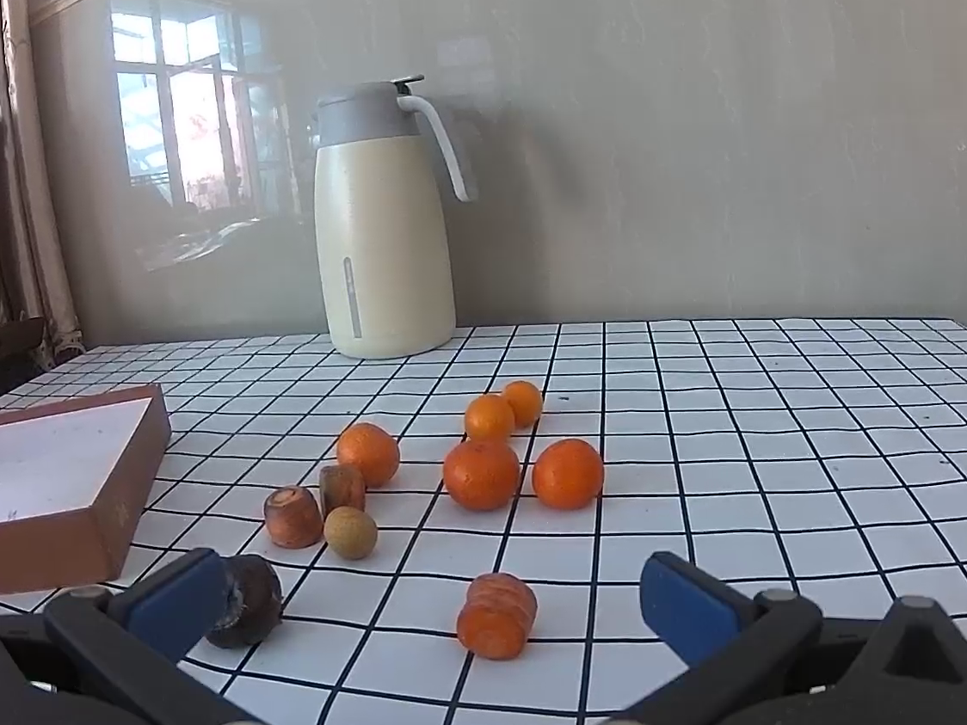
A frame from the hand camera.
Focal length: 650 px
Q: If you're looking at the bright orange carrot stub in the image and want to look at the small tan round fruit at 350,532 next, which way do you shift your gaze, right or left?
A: left
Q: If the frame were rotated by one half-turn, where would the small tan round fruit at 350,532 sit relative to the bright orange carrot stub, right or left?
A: right
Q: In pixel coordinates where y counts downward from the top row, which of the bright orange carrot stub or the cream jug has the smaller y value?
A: the cream jug
